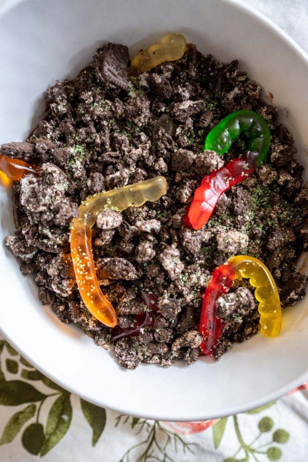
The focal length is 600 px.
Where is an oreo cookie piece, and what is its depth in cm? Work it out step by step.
Pixel: (113, 64)
Edges: (108, 42), (118, 87)
Apparent span = sqrt((118 - 108)^2 + (87 - 42)^2) = 46 px
Physical span: about 2.0 cm
Depth = focal length * physical span / apparent span = 600 * 2.0 / 46 = 26.1 cm
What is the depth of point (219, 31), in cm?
25.4
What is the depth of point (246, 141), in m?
0.260
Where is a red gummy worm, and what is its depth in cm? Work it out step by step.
Pixel: (209, 306)
Edges: (204, 353), (225, 263)
Apparent span = sqrt((225 - 204)^2 + (353 - 263)^2) = 92 px
Physical span: about 3.8 cm
Depth = focal length * physical span / apparent span = 600 * 3.8 / 92 = 24.8 cm
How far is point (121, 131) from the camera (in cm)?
25.9
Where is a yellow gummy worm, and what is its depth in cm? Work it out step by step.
Pixel: (85, 236)
Edges: (82, 300), (124, 186)
Apparent span = sqrt((124 - 82)^2 + (300 - 186)^2) = 121 px
Physical span: about 5.0 cm
Depth = focal length * physical span / apparent span = 600 * 5.0 / 121 = 24.8 cm
